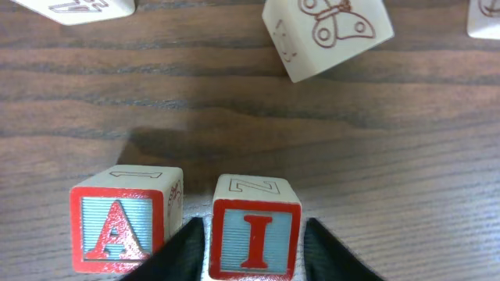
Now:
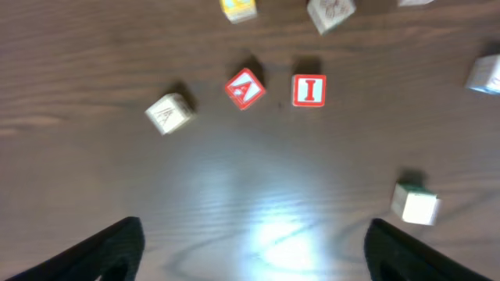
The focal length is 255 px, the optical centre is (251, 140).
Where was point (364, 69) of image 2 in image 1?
[382, 170]
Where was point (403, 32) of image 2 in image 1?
[467, 98]
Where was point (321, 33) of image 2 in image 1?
[294, 81]
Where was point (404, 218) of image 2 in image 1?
out of view
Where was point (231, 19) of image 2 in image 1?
[57, 18]
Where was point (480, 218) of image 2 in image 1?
out of view
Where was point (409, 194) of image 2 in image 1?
out of view
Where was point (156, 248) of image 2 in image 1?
out of view
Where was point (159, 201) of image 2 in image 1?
out of view
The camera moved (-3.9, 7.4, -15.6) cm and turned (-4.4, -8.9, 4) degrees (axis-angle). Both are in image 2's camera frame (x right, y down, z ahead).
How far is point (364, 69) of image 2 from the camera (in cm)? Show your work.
Same point in image 1: (382, 170)
Lens distortion: small
Without the rotation = (382, 170) rotated by (4.4, 8.9, -4) degrees = (437, 141)
Parallax in x = 437 − 364 = 73 px
Pixels from centre = 437 − 251 = 186 px
Depth = (focal length × move right − pixels from centre × move ahead) ÷ parallax = (255 × (-3.9) − 186 × (-15.6)) ÷ 73 = (-994.5 − (-2901.6)) ÷ 73 = 1907.1 ÷ 73 = 26.1 cm
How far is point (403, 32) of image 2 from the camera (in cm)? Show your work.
Same point in image 1: (467, 98)
Lens distortion: small
Without the rotation = (467, 98) rotated by (4.4, 8.9, -4) degrees = (547, 49)
Parallax in x = 547 − 403 = 144 px
Pixels from centre = 547 − 251 = 296 px
Depth = (focal length × move right − pixels from centre × move ahead) ÷ parallax = (255 × (-3.9) − 296 × (-15.6)) ÷ 144 = (-994.5 − (-4617.6)) ÷ 144 = 3623.1 ÷ 144 = 25.2 cm
